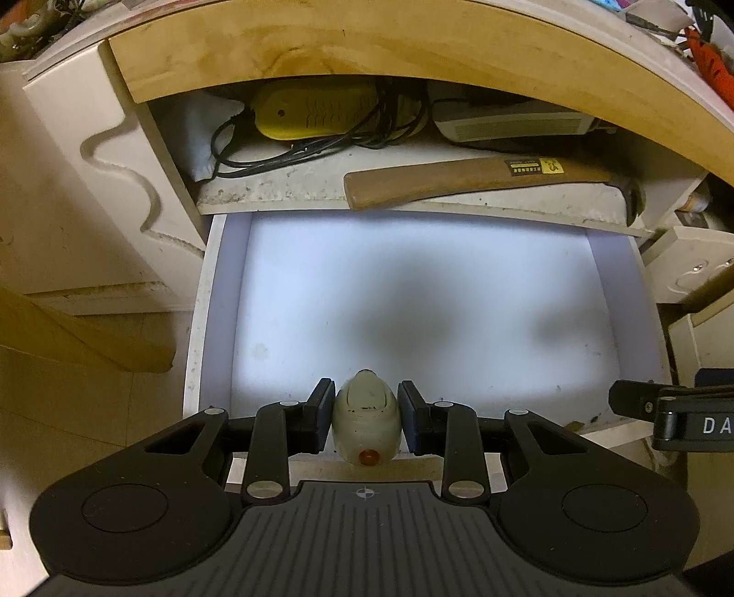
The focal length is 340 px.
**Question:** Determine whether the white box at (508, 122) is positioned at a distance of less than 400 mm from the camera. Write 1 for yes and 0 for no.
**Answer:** 1

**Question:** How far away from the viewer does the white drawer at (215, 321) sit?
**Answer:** roughly 250 mm

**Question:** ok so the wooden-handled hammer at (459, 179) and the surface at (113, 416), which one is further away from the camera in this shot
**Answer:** the surface at (113, 416)

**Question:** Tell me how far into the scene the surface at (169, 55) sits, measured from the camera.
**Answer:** roughly 112 mm

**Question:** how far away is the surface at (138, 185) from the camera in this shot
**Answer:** roughly 186 mm

